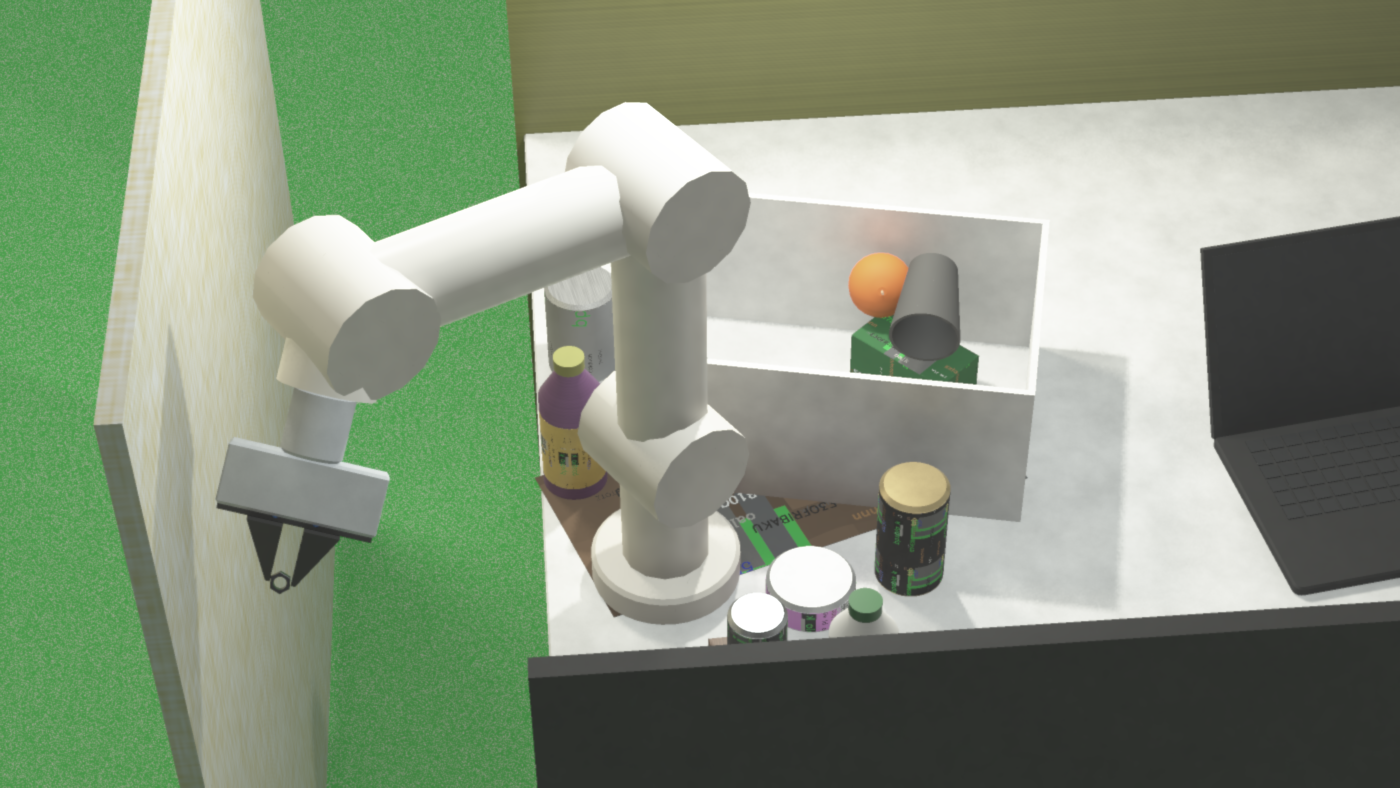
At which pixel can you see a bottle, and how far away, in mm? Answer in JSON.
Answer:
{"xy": [563, 426], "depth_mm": 2424}

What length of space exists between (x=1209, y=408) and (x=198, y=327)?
3.317 ft

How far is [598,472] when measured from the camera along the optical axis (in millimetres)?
2482

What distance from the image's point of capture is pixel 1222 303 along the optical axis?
8.190 ft

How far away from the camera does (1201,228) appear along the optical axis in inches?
109.92

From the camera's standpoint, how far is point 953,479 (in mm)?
2439

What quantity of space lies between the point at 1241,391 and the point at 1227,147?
1.548 ft

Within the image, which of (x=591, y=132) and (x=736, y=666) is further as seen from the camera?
(x=591, y=132)

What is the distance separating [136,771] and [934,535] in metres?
1.165

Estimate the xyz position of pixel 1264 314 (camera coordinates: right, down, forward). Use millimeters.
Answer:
(561, -79, 2508)

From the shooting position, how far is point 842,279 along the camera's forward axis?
8.604ft

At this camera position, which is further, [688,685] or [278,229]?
[278,229]

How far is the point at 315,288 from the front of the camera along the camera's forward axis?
6.599 feet

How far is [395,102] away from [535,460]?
84.8 cm

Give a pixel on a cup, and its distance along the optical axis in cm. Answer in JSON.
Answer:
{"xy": [928, 310], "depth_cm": 245.2}

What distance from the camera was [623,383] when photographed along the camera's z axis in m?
2.217

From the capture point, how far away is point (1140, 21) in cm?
288.7

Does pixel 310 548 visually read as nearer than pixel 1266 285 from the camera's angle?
Yes

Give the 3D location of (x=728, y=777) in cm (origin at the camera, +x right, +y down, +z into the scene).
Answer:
(2.2, 29.6, 195.1)
